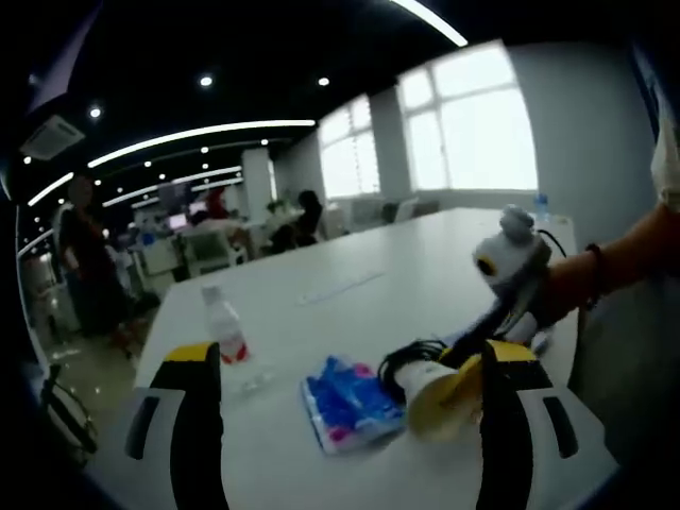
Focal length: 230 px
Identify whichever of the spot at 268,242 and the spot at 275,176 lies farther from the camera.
spot at 275,176

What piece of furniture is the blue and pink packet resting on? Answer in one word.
Table

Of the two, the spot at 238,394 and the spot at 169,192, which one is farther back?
spot at 169,192

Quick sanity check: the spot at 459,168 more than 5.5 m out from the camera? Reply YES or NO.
NO

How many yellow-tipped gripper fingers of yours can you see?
Two fingers

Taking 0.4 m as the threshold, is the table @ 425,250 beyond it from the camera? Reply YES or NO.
YES

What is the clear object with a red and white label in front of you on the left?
It is a plastic bottle.

